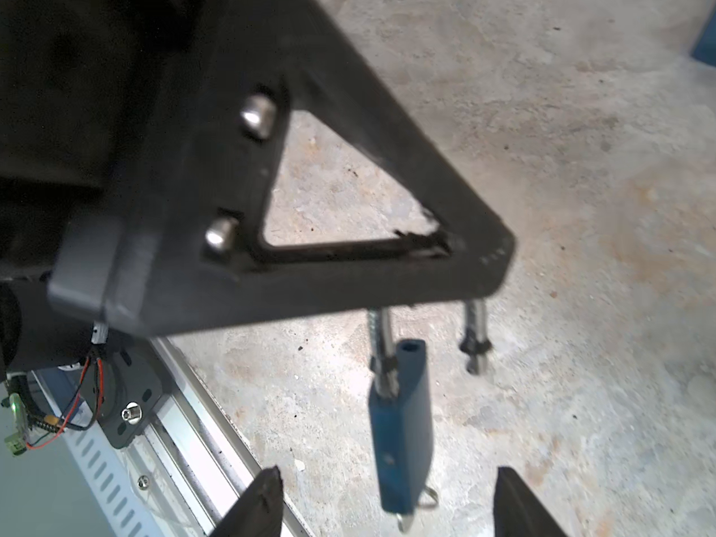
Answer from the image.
- Along the gripper's pointing direction, how far is the fingertip plane from the blue padlock at (402, 425)? Report lengths in m. Return JSON.
- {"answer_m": 0.014}
- How far across, left or right, is the blue padlock at (402, 425) from the jaws? Report lengths in m. Return JSON. Use signs: + is left.
- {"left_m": -0.008}
